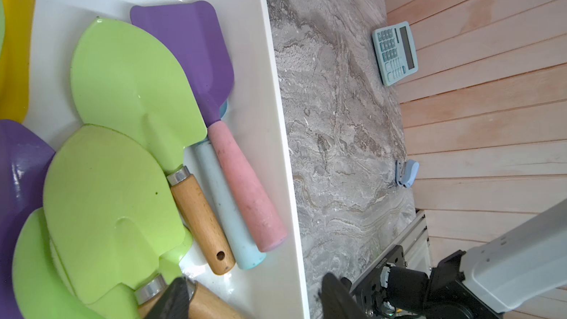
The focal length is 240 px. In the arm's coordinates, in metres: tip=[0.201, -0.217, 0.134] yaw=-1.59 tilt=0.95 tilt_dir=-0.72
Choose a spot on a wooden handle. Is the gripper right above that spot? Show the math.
Wooden handle: pixel (190, 199)
Going straight down, the gripper lands at: (156, 248)
Error right in the picture ≈ 0.018 m
Error up in the picture ≈ 0.032 m
Picture right, in the arm's axes = (cos(yaw), sin(yaw)) = (cos(-1.59), sin(-1.59)) = (-0.019, -1.000)
Picture up, in the arm's axes = (-sin(yaw), cos(yaw)) = (1.000, -0.019)
Move = error right × picture right + error up × picture up = 0.018 × (-0.019, -1.000) + 0.032 × (1.000, -0.019) = (0.032, -0.019) m
Goal = tip + move = (0.201, -0.217) + (0.032, -0.019) = (0.233, -0.236) m
Distance to move = √(0.032² + (-0.019)²) = 0.037 m
Lined up (within 0.02 m)? 0.037 ≥ 0.02, so no
